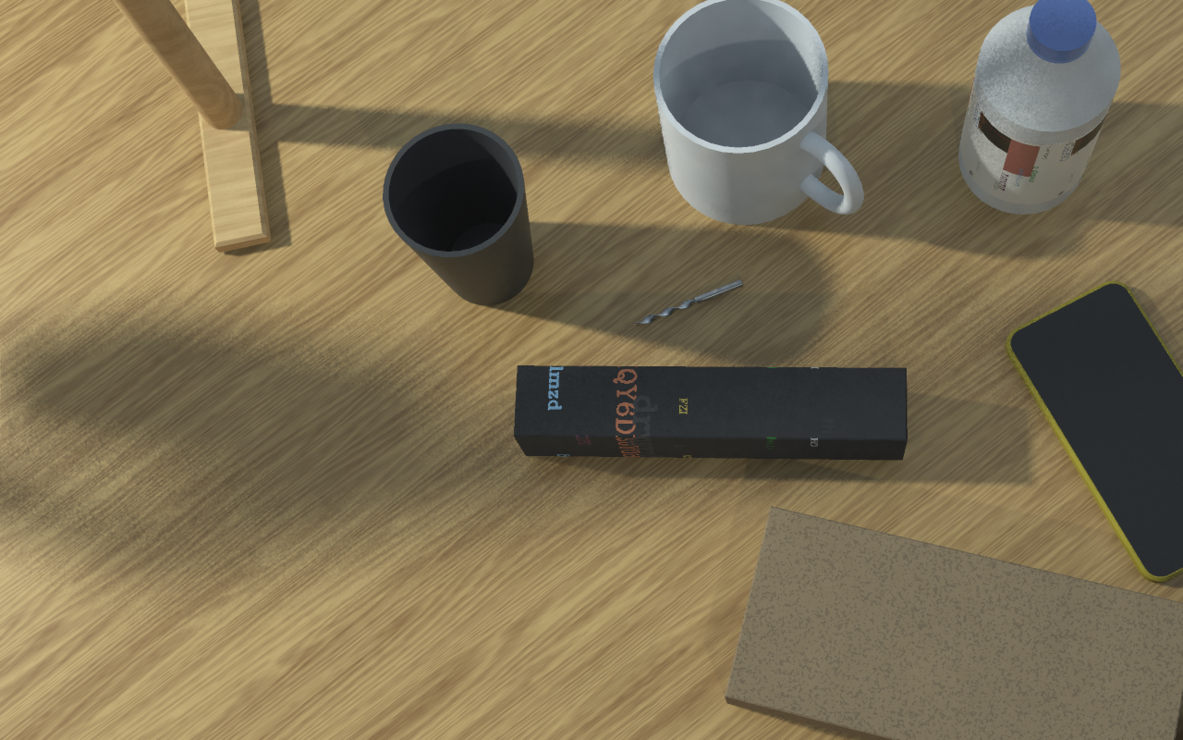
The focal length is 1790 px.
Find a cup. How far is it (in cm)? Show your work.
Location: (463, 210)
Edges: (422, 258), (518, 161)
Span in the image = √((518 - 422)² + (258 - 161)²) = 136 px
Real span ≈ 6.8 cm
Depth = focal length × real span / span in the image = 1790 × 6.8 / 136 = 89.5 cm
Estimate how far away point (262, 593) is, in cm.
94.8
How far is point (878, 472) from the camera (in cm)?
93.0
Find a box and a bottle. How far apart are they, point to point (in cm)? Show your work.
Box: at (712, 412), depth ≈ 90.3 cm
Bottle: at (1037, 105), depth ≈ 84.8 cm
Difference in the image plane ≈ 20.9 cm
Depth difference = 90.3 - 84.8 = 5.5 cm
Distance = √(difference in the image plane² + depth difference²) = √(20.9² + 5.5²) = 21.6 cm
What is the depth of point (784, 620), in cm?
87.9
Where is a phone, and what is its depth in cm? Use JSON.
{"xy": [1114, 414], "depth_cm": 91.6}
